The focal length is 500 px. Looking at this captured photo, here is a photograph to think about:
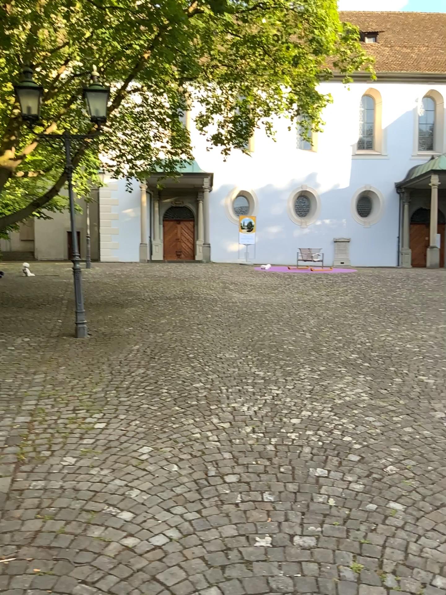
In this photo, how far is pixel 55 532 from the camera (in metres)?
2.30

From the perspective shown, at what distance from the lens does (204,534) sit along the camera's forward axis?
2266mm

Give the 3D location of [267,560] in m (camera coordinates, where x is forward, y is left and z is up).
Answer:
(2.09, -0.19, -1.13)

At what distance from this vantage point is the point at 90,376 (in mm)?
4914

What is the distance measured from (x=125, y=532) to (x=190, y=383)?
2380 mm

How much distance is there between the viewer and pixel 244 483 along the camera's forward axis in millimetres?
2727

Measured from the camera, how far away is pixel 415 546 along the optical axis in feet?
7.10

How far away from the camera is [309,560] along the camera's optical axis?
2.08 metres

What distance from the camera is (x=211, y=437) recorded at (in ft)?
11.1

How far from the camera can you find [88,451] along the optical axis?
3184 mm

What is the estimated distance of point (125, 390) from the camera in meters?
4.47

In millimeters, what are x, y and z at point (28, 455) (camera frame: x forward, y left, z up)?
(3137, 1228, -1040)

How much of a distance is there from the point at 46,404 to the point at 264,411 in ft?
5.90

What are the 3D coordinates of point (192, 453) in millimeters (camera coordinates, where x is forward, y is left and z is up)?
(3117, 184, -1019)
